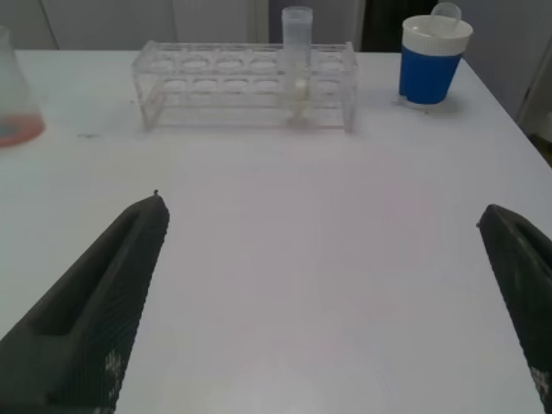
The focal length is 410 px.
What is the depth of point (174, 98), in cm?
48.2
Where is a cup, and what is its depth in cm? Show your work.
Pixel: (437, 33)
Endpoints: (403, 43), (456, 65)
Size in pixels = sqrt((456 - 403)**2 + (65 - 43)**2) = 57 px
Real size ~ 6.8 cm
Distance from the camera = focal length * real size / size in pixels = 410 * 6.8 / 57 = 48.9 cm
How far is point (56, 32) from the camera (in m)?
1.308
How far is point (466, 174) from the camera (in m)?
0.410
